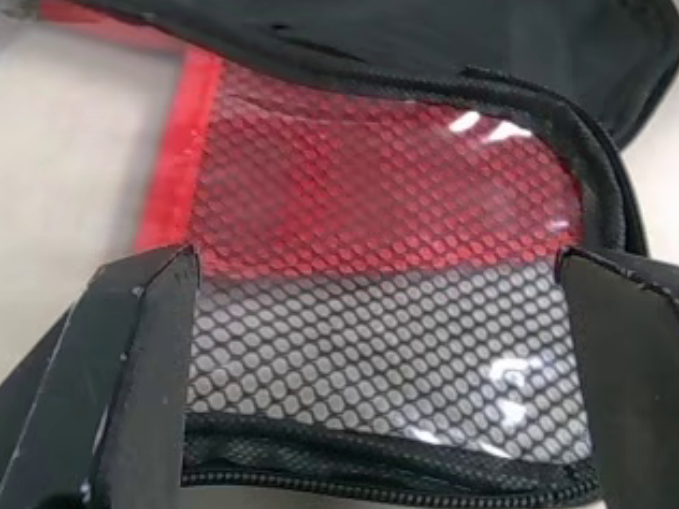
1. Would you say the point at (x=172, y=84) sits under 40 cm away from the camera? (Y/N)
Y
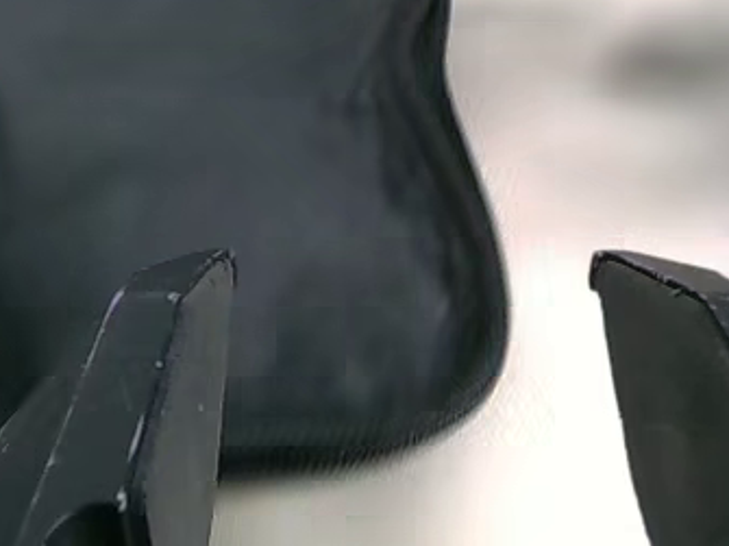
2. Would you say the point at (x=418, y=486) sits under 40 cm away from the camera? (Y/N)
Y
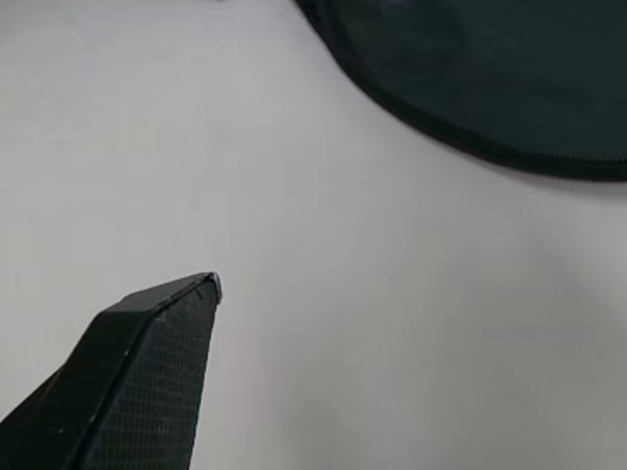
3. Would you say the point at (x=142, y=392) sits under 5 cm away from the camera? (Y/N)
N
